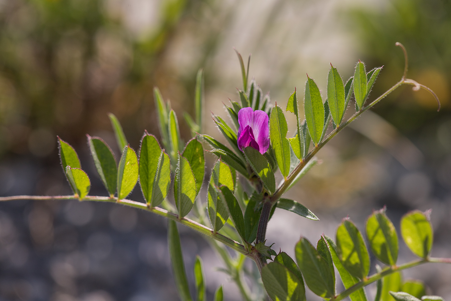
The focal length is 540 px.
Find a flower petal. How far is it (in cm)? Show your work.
Position in the image: (261, 130)
Opposite edges: (259, 109), (263, 153)
Apparent size = sqrt((263 - 259)**2 + (153 - 109)**2) = 44 px
Physical size ~ 1.3 cm
Distance = focal length * physical size / apparent size = 540 * 1.3 / 44 = 16.0 cm
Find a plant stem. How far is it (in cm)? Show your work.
Position in the image: (326, 140)
Opposite edges: (270, 197), (403, 78)
Apparent size = sqrt((403 - 270)**2 + (197 - 78)**2) = 178 px
Physical size ~ 5.2 cm
Distance = focal length * physical size / apparent size = 540 * 5.2 / 178 = 15.8 cm
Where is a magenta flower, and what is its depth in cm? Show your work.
Position in the image: (253, 129)
Opposite edges: (248, 106), (261, 154)
Apparent size = sqrt((261 - 248)**2 + (154 - 106)**2) = 50 px
Physical size ~ 1.4 cm
Distance = focal length * physical size / apparent size = 540 * 1.4 / 50 = 15.1 cm
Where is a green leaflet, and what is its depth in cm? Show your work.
Position in the image: (213, 196)
Opposite edges: (215, 231), (222, 162)
Apparent size = sqrt((222 - 215)**2 + (231 - 162)**2) = 69 px
Physical size ~ 2.0 cm
Distance = focal length * physical size / apparent size = 540 * 2.0 / 69 = 15.7 cm
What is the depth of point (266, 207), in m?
0.155
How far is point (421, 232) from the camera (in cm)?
14.1
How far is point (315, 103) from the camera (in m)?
0.162
